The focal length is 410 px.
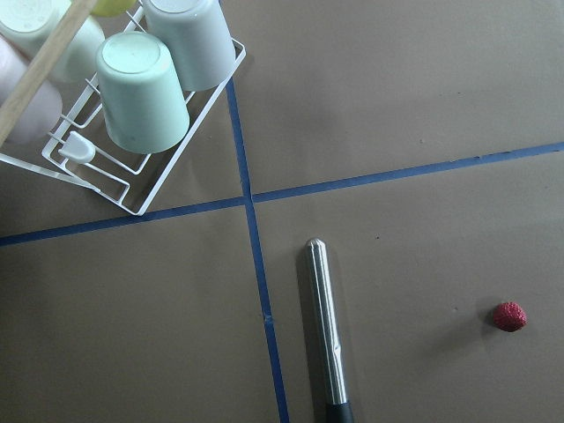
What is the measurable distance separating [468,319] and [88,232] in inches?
16.93

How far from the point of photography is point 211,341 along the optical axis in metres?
0.45

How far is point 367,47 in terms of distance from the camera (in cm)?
47.3

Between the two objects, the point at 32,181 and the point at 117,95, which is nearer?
the point at 117,95

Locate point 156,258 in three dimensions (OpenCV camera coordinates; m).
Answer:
(-0.140, 0.050, 0.455)

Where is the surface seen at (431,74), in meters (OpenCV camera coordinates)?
(0.171, -0.160, 0.470)

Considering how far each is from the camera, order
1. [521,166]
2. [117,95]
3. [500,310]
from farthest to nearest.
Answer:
[521,166]
[500,310]
[117,95]

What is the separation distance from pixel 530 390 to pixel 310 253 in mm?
280

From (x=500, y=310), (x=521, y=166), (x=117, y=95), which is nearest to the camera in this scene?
(x=117, y=95)

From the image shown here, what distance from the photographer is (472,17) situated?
47.4 cm

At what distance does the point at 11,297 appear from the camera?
0.45 metres

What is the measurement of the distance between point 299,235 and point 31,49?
0.989 feet

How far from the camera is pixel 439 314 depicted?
448 mm

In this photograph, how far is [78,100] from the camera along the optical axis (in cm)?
46.3

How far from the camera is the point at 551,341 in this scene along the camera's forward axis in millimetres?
444

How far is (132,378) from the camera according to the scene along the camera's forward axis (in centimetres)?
44.4

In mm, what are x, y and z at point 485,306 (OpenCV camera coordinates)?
(222, 101, 448)

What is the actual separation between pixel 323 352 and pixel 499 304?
199 mm

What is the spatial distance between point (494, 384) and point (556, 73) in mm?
357

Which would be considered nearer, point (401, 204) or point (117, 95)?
point (117, 95)

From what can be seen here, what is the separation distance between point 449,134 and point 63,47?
1.280 feet

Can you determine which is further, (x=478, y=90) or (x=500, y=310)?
(x=478, y=90)

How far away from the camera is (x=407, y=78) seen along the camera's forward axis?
0.47 m
